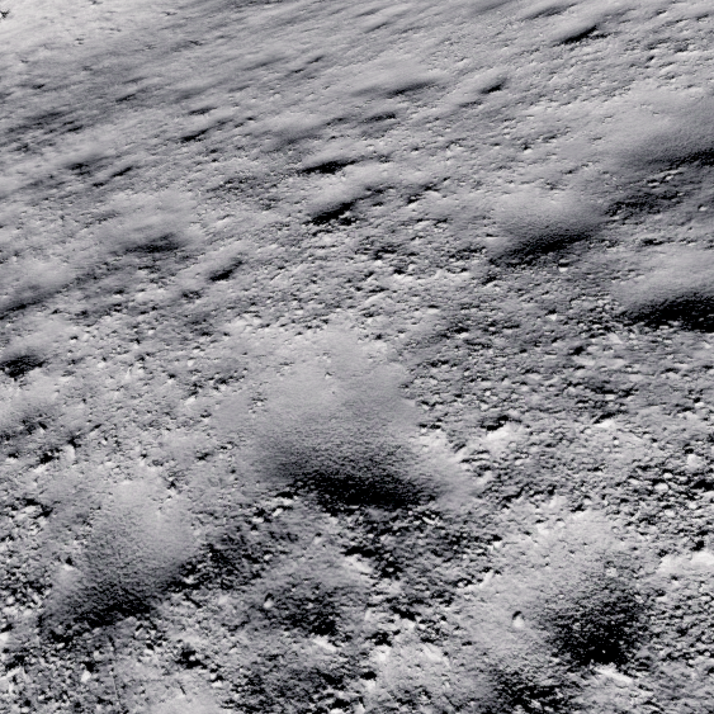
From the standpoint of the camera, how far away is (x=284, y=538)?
245 cm

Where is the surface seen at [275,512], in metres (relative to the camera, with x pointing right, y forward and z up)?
(-0.53, 2.56, -1.01)

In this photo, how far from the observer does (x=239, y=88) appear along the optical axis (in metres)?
7.89

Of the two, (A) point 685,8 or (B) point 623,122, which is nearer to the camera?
(B) point 623,122

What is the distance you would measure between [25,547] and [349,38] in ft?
30.6

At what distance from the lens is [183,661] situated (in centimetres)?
215

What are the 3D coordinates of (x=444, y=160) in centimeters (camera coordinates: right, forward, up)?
(96, 461, 217)

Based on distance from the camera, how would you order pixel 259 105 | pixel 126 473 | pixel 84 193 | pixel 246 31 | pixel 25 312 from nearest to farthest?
1. pixel 126 473
2. pixel 25 312
3. pixel 84 193
4. pixel 259 105
5. pixel 246 31

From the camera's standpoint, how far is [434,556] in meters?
2.20

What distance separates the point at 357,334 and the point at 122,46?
577 inches

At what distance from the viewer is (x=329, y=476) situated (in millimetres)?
2637

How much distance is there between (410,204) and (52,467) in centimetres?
403

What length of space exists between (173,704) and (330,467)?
149 cm

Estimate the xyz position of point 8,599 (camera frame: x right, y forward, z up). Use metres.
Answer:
(-2.34, 2.57, -1.63)

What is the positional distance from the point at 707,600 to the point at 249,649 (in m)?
2.21

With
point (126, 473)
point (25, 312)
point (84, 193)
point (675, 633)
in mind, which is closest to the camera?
point (675, 633)

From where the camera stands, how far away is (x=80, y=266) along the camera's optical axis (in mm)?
5088

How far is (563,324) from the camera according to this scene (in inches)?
113

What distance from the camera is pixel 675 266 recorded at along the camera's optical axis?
2.94 metres

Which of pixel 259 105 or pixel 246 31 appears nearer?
pixel 259 105

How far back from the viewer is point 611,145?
13.3ft

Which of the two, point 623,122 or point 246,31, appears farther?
point 246,31

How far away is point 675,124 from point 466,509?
4.18 m
